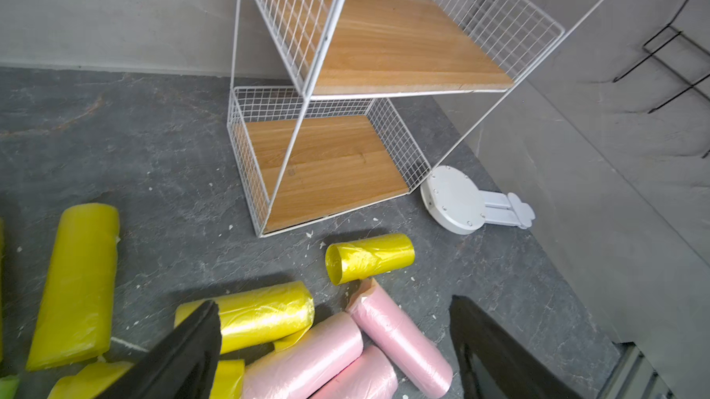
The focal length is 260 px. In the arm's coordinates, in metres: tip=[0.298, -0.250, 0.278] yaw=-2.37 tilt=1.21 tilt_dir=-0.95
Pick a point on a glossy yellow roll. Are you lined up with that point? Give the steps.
Glossy yellow roll: pixel (74, 323)
Going straight down, the gripper lands at: (253, 373)
Error right in the picture ≈ -0.157 m
Error up in the picture ≈ 0.028 m
Picture right, in the arm's axes = (cos(yaw), sin(yaw)) = (cos(-2.37), sin(-2.37)) = (-0.717, -0.697)
Picture up, in the arm's axes = (-sin(yaw), cos(yaw)) = (0.697, -0.717)
Move = error right × picture right + error up × picture up = -0.157 × (-0.717, -0.697) + 0.028 × (0.697, -0.717) = (0.132, 0.089) m
New position = tip + move = (0.298, -0.250) + (0.132, 0.089) = (0.430, -0.161) m
Distance to move = √(0.132² + 0.089²) = 0.159 m
Lined up (within 0.02 m)? 0.159 ≥ 0.02, so no
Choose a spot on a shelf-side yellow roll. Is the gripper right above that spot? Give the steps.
Shelf-side yellow roll: pixel (270, 313)
Going straight down, the gripper lands at: (253, 373)
Error right in the picture ≈ 0.007 m
Error up in the picture ≈ 0.047 m
Picture right, in the arm's axes = (cos(yaw), sin(yaw)) = (cos(-2.37), sin(-2.37)) = (-0.717, -0.697)
Picture up, in the arm's axes = (-sin(yaw), cos(yaw)) = (0.697, -0.717)
Move = error right × picture right + error up × picture up = 0.007 × (-0.717, -0.697) + 0.047 × (0.697, -0.717) = (0.028, -0.039) m
New position = tip + move = (0.298, -0.250) + (0.028, -0.039) = (0.326, -0.289) m
Distance to move = √(0.028² + (-0.039)²) = 0.048 m
Lined up (within 0.02 m)? 0.048 ≥ 0.02, so no
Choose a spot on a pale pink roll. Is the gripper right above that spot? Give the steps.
Pale pink roll: pixel (375, 312)
Going straight down, the gripper lands at: (253, 373)
Error right in the picture ≈ 0.137 m
Error up in the picture ≈ 0.062 m
Picture right, in the arm's axes = (cos(yaw), sin(yaw)) = (cos(-2.37), sin(-2.37)) = (-0.717, -0.697)
Picture up, in the arm's axes = (-sin(yaw), cos(yaw)) = (0.697, -0.717)
Move = error right × picture right + error up × picture up = 0.137 × (-0.717, -0.697) + 0.062 × (0.697, -0.717) = (-0.055, -0.140) m
New position = tip + move = (0.298, -0.250) + (-0.055, -0.140) = (0.243, -0.390) m
Distance to move = √((-0.055)² + (-0.140)²) = 0.150 m
Lined up (within 0.02 m)? 0.150 ≥ 0.02, so no
